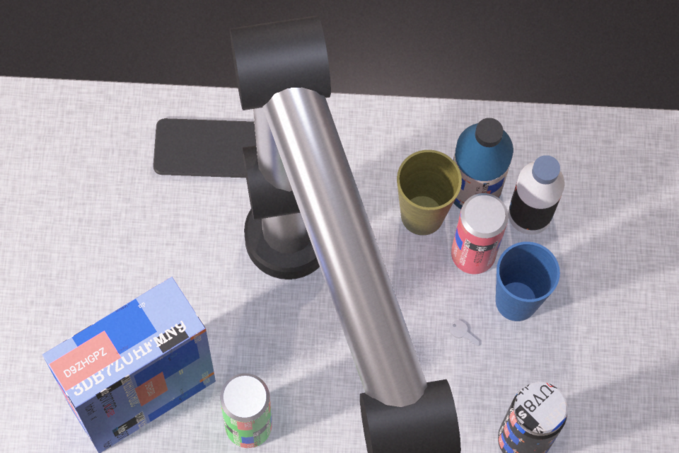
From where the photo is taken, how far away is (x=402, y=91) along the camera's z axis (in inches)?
111.11

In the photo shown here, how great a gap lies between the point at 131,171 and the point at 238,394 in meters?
0.363

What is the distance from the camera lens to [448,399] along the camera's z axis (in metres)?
1.600

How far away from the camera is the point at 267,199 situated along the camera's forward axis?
69.34 inches

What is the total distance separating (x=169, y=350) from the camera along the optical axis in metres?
1.709

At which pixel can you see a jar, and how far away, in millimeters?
(533, 420), 1754 millimeters

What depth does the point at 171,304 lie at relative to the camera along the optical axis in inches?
67.92

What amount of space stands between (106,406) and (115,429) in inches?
3.92

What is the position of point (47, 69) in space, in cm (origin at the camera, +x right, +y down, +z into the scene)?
(-49.1, -26.5, 282.3)

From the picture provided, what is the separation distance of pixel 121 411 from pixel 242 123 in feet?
1.346

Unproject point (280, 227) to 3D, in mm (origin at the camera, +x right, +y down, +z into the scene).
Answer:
(-65, 1, 1856)

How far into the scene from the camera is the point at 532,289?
6.413ft

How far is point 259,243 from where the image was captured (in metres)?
1.939

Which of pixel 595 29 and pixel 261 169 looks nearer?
pixel 261 169

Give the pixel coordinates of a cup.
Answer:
(426,189)

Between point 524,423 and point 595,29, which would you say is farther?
point 595,29

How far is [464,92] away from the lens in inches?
111.19

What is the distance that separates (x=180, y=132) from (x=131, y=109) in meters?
0.069
